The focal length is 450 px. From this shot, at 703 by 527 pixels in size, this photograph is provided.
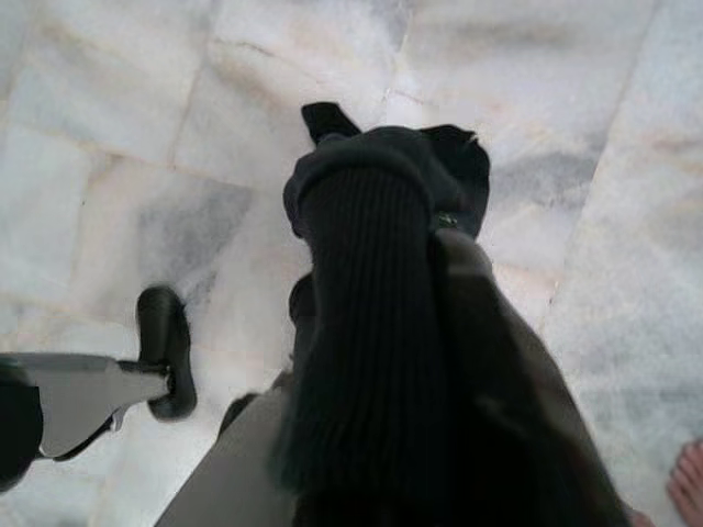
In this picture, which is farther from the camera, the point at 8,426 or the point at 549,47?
the point at 549,47

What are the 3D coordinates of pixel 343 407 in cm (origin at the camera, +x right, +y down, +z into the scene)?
(-0.2, 2.7, 8.1)

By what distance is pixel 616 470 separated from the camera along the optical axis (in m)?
0.632

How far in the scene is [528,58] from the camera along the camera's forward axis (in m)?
0.623

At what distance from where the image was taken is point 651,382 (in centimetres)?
62.9

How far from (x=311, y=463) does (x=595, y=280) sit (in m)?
0.652

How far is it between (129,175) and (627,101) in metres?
0.719

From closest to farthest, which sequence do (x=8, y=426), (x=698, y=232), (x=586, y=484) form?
1. (x=586, y=484)
2. (x=8, y=426)
3. (x=698, y=232)

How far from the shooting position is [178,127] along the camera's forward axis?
0.644 m

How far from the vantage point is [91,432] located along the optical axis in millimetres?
414

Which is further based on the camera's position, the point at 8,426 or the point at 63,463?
the point at 63,463

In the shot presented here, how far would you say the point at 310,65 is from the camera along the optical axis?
2.082 feet

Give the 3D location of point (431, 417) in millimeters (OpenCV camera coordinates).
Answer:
(14, 29, 80)

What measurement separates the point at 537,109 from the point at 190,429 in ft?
2.226

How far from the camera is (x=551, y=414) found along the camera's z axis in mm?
80

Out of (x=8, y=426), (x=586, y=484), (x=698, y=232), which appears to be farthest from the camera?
(x=698, y=232)

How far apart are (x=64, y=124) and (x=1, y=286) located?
258 millimetres

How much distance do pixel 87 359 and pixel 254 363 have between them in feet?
0.828

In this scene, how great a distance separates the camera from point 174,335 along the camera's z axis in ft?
2.005

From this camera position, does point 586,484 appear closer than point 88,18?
Yes

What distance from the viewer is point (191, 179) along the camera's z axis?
2.110 feet

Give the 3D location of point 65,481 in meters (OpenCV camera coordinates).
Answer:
(-0.425, 0.331, 0.657)
